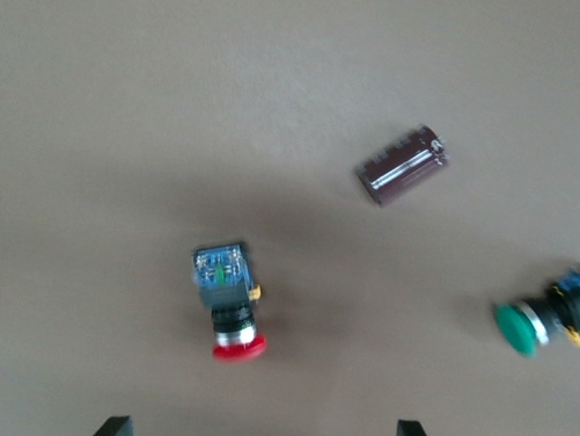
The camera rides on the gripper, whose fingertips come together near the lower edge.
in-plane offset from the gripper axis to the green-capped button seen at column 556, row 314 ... 7.4 inches to the right / 0.4 inches up.
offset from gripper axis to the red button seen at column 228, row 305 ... 1.3 inches to the left / 0.7 inches up.
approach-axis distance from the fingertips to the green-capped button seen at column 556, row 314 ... 5.5 inches.
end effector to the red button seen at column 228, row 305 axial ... 5.4 inches.
